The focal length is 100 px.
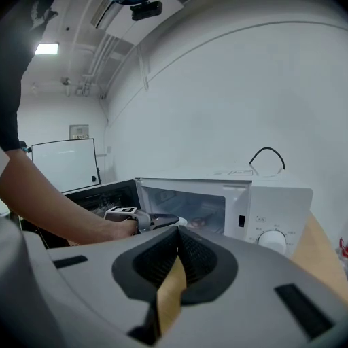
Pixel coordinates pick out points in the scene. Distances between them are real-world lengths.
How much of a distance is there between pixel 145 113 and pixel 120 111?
82.0 cm

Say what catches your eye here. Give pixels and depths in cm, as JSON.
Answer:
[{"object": "microwave", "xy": [269, 204], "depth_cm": 9.1}]

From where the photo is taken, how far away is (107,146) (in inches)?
84.43

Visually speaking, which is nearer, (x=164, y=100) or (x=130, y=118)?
(x=164, y=100)

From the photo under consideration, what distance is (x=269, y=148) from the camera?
26.7 centimetres

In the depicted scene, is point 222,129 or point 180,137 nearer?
point 222,129

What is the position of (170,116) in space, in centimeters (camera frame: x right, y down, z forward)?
(-3.8, -52.4, 86.6)

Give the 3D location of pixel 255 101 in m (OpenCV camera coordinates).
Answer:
(0.481, -0.440, 0.427)

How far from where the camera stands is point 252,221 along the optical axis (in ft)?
0.347

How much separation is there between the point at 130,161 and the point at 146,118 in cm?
70.8

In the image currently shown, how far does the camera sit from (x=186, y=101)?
731 mm

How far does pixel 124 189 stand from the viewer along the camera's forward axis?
0.309 metres

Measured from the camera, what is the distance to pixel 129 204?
322 mm

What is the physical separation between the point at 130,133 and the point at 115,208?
4.682ft

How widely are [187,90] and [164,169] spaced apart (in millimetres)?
747

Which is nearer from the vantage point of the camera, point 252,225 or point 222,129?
point 252,225

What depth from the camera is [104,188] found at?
0.270 m

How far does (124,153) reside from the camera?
1605mm
